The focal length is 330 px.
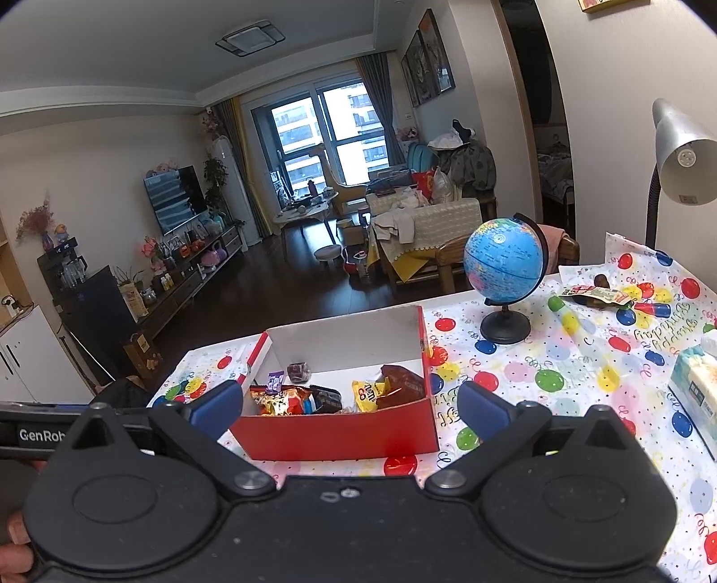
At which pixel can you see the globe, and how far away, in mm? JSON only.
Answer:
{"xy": [503, 265], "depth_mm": 456}

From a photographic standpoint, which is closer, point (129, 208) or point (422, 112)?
point (129, 208)

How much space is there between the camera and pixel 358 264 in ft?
8.54

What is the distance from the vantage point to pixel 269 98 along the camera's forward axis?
13.732 ft

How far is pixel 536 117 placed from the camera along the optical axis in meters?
3.90

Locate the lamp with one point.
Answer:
[681,157]

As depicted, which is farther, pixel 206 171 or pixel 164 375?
pixel 206 171

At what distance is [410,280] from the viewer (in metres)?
2.21

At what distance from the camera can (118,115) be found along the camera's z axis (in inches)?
99.78

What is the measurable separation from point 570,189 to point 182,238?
4.25m

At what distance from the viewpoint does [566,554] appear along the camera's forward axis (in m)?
0.03

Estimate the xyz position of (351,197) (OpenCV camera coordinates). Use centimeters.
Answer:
(-1.4, -150.6, 448.7)

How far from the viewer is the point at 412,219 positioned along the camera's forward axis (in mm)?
1969

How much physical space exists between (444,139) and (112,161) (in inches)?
121.42

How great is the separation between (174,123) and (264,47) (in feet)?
5.19

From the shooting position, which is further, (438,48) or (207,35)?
(207,35)

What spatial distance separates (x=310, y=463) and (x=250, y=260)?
13.026 feet

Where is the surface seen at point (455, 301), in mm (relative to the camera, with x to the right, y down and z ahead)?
(223, -9, 696)

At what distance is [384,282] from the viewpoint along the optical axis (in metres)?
2.59
